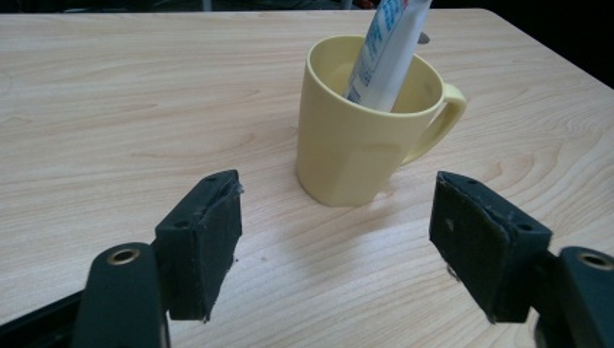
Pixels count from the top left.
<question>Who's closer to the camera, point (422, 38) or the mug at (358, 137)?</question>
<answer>mug at (358, 137)</answer>
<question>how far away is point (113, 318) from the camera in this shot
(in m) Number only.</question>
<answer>0.049</answer>
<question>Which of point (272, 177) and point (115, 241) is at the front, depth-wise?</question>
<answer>point (115, 241)</answer>
